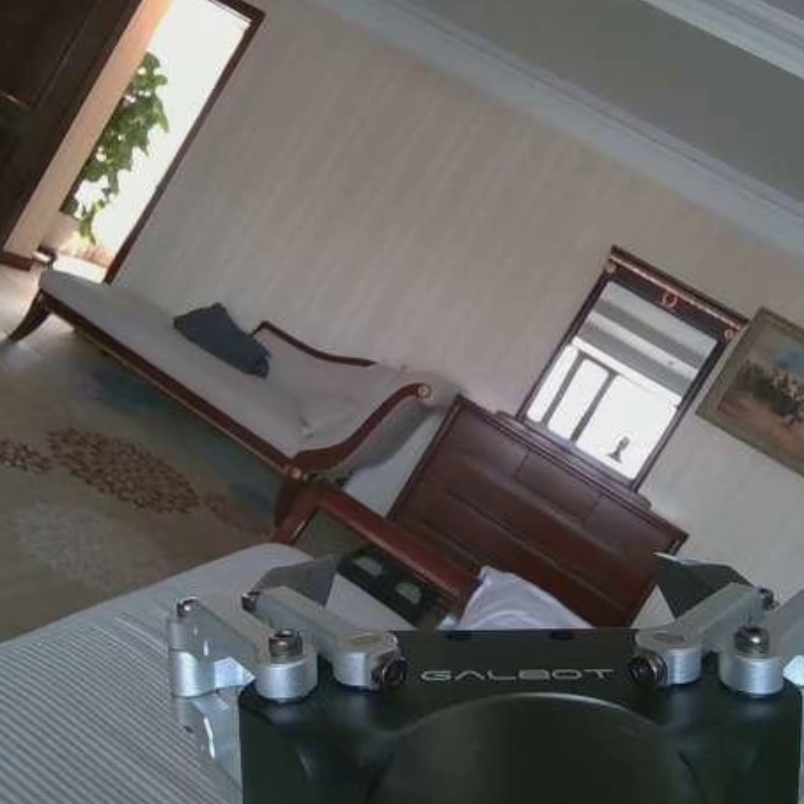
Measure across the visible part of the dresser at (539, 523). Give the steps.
Real span ≈ 111.0 cm
Edge pixels: (425, 456), (651, 589)
Span in pixels = √((651 − 425)² + (589 − 456)²) = 262 px
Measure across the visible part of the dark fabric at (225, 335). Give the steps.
Real span ≈ 44.5 cm
Edge pixels: (189, 312), (268, 362)
Span in pixels = √((268 − 189)² + (362 − 312)²) = 93 px
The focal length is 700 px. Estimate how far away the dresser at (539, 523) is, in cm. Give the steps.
Depth = focal length × real span ÷ span in pixels = 700 × 111.0 ÷ 262 = 296.6 cm
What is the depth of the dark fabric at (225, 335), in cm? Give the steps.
Depth = focal length × real span ÷ span in pixels = 700 × 44.5 ÷ 93 = 334.9 cm
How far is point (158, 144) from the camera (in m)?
4.137
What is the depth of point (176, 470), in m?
2.809
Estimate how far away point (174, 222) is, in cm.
379.3
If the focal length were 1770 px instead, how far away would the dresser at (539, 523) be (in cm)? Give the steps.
Depth = focal length × real span ÷ span in pixels = 1770 × 111.0 ÷ 262 = 749.9 cm
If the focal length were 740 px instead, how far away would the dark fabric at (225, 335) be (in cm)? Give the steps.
Depth = focal length × real span ÷ span in pixels = 740 × 44.5 ÷ 93 = 354.1 cm
